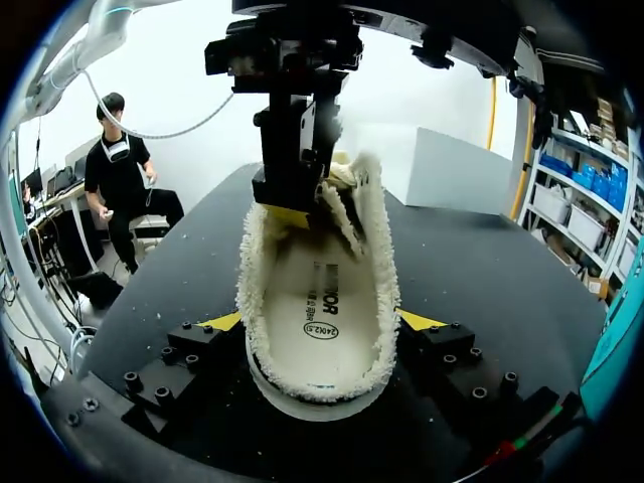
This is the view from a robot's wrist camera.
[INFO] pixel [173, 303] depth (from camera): 0.128 m
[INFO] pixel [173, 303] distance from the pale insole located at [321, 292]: 0.116 m
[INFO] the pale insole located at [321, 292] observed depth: 0.117 m
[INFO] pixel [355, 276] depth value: 0.127 m
